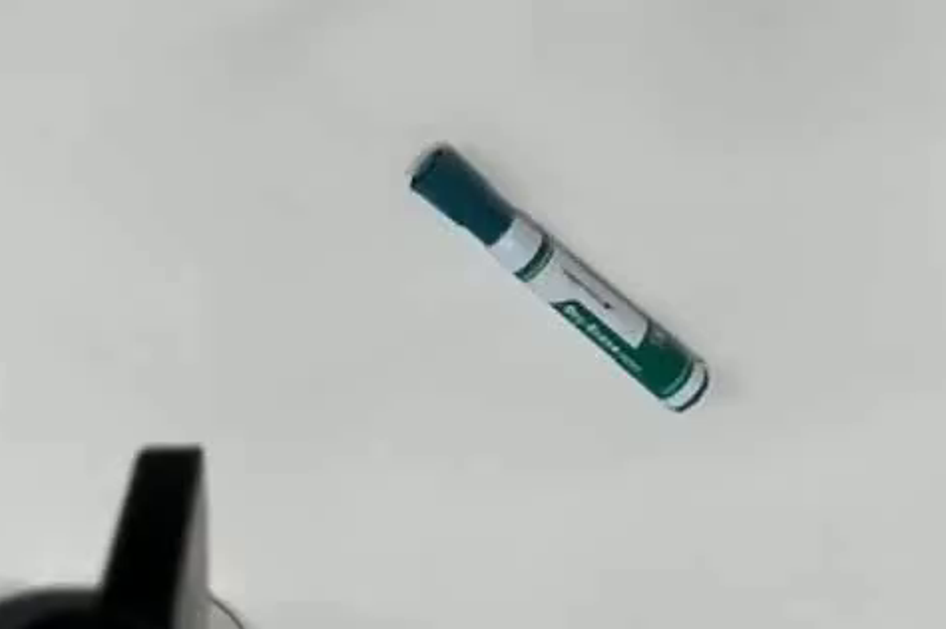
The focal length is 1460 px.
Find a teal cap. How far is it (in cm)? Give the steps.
Pixel: (445, 178)
Endpoints: (423, 159), (500, 236)
Span in pixels = sqrt((500 - 423)^2 + (236 - 159)^2) = 109 px
Physical span: about 3.9 cm
Depth = focal length * physical span / span in pixels = 1460 * 3.9 / 109 = 52.2 cm
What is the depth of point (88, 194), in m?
0.534
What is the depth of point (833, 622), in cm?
60.9
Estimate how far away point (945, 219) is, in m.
0.498
